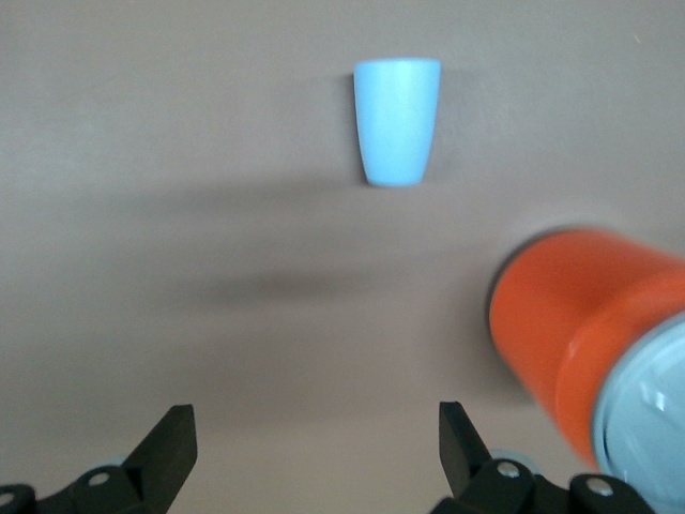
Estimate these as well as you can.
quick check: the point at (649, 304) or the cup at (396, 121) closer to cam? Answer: The point at (649, 304), I think.
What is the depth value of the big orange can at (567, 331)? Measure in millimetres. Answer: Its depth is about 309 millimetres.
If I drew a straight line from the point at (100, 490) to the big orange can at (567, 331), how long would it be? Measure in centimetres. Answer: My estimate is 30.8 centimetres.
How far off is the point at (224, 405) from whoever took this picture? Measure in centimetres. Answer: Maybe 51.2 centimetres.
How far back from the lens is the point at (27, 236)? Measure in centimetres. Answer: I'd estimate 46.5 centimetres.
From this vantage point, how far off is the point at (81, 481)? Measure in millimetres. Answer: Roughly 101 millimetres.
